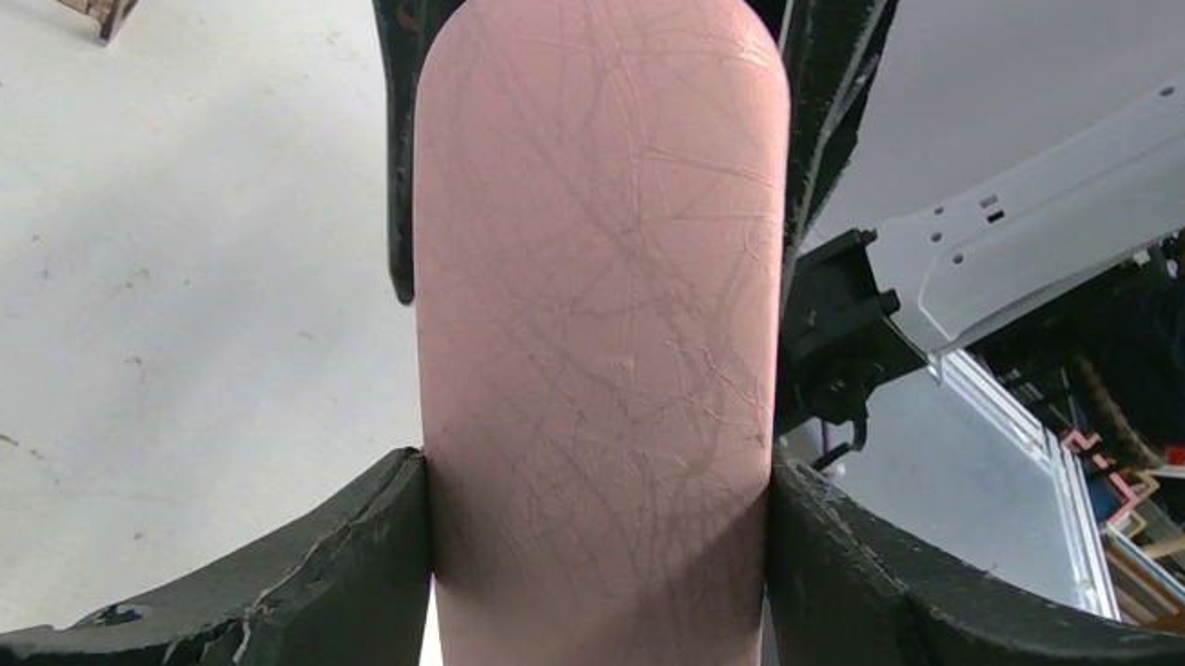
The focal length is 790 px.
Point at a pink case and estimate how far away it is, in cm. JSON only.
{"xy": [607, 107], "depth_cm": 10.9}
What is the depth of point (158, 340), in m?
0.323
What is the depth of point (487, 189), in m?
0.113
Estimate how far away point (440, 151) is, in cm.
11.7
